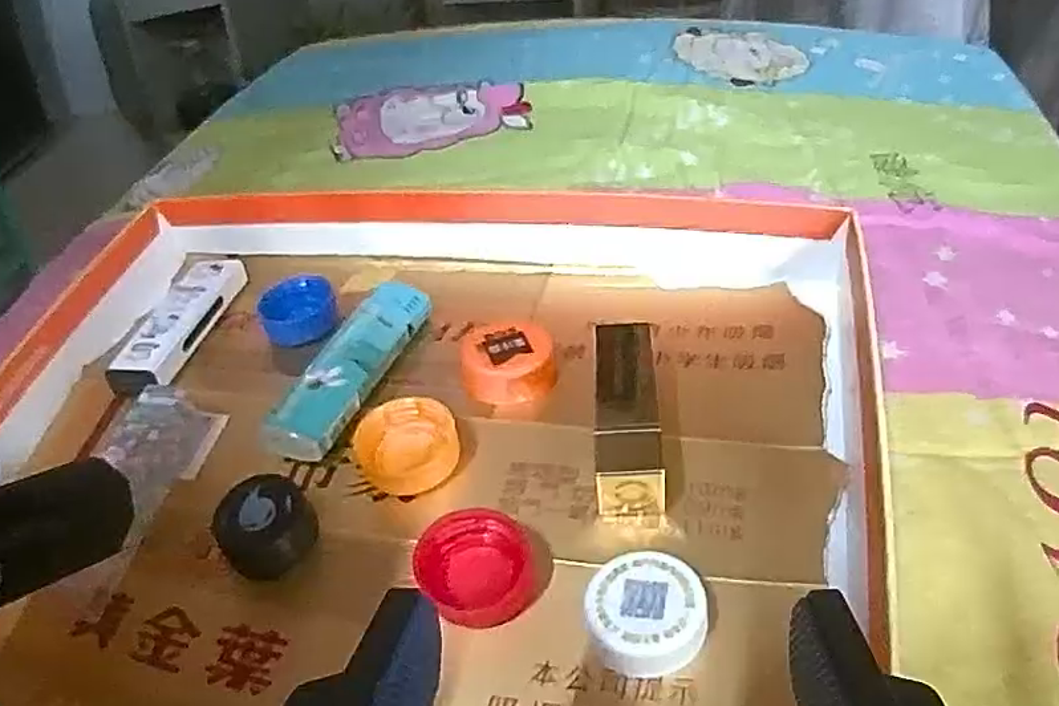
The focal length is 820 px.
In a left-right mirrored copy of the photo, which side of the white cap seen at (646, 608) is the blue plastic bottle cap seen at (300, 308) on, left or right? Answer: right
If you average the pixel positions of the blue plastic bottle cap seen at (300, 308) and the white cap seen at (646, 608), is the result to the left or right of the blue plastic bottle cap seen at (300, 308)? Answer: right
